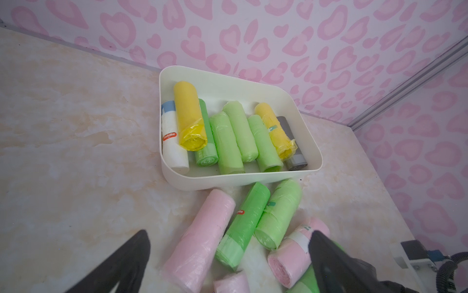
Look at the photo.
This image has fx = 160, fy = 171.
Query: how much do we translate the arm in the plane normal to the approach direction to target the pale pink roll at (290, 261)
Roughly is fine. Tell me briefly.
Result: Just 99 mm to the right and 187 mm down.
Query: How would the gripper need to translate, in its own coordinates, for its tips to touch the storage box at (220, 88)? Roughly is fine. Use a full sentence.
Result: Travel 23 mm to the left, 18 mm up and 387 mm forward.
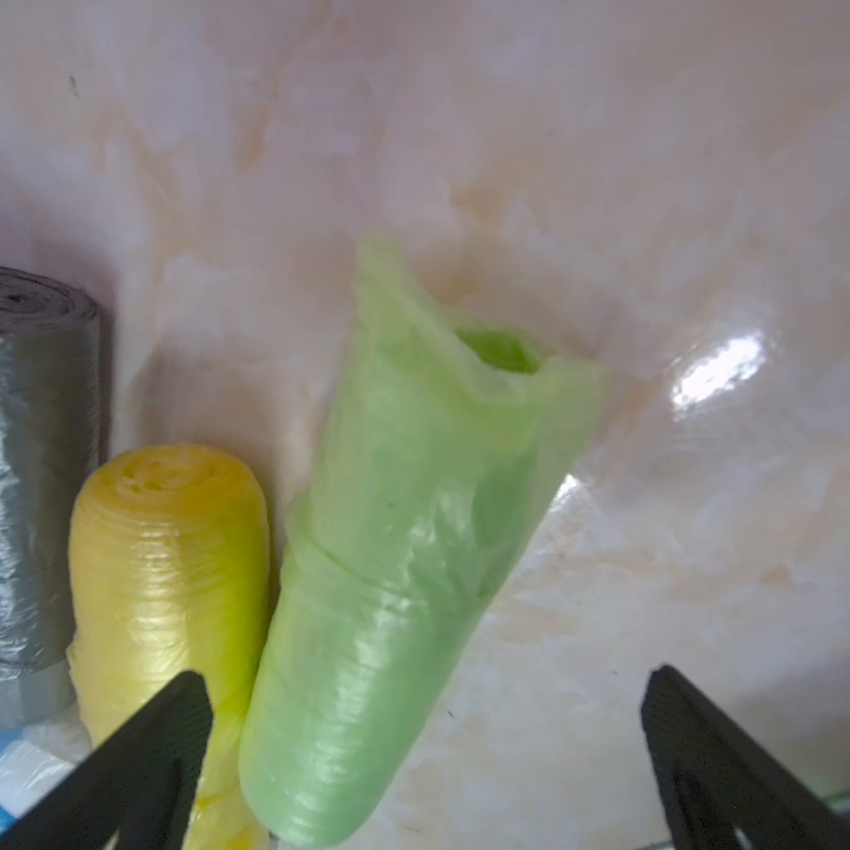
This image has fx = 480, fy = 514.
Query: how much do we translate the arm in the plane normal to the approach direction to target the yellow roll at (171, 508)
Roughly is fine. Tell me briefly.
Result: Just 61 mm to the left and 19 mm up.
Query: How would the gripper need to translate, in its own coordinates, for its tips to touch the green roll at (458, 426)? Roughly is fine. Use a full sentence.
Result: Travel 6 mm to the right, 53 mm up and 7 mm forward.
